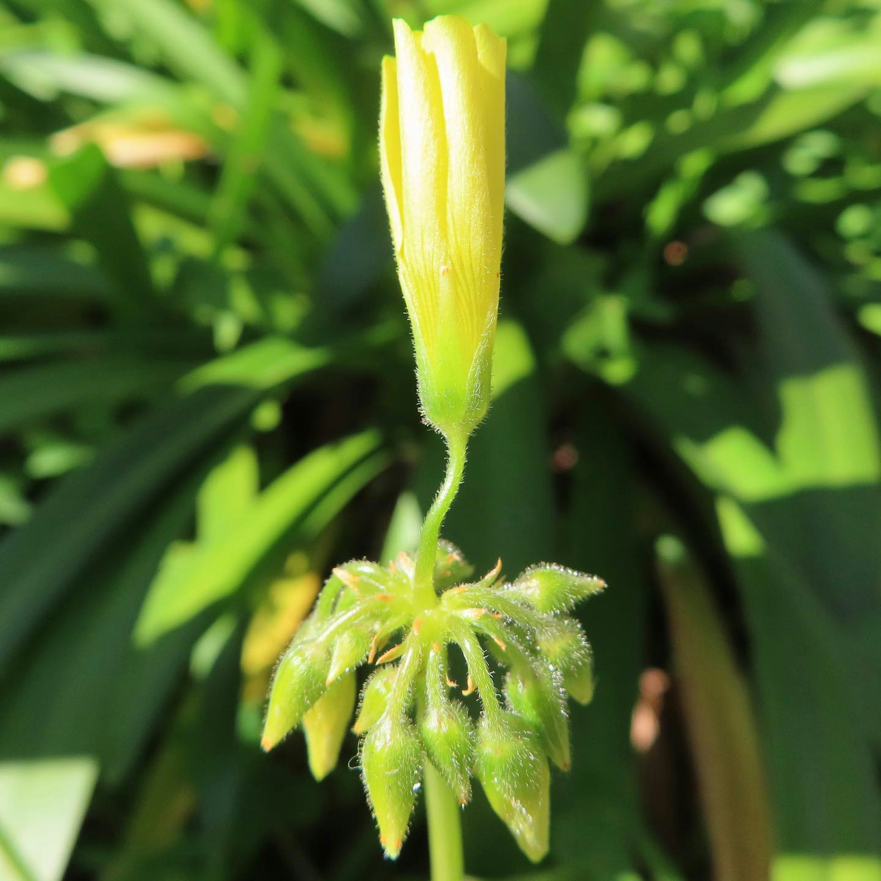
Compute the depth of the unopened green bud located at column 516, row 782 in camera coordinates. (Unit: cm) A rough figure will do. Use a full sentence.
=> The unopened green bud located at column 516, row 782 sits 8 centimetres from the camera.
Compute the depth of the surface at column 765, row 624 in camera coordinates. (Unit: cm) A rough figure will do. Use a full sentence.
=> The surface at column 765, row 624 sits 11 centimetres from the camera.
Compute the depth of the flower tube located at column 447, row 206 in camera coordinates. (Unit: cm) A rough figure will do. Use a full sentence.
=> The flower tube located at column 447, row 206 sits 7 centimetres from the camera.
